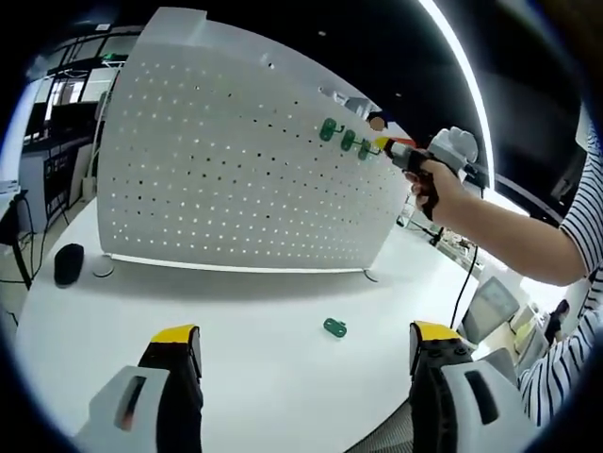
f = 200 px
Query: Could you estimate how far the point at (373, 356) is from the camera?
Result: 29.9 centimetres.
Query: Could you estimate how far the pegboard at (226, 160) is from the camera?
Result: 27.8 centimetres.
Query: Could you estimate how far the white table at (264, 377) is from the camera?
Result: 20.7 centimetres.
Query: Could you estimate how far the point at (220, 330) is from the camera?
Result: 25.0 centimetres.
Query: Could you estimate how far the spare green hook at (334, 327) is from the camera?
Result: 32.7 centimetres.
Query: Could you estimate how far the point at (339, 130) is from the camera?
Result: 33.7 centimetres.
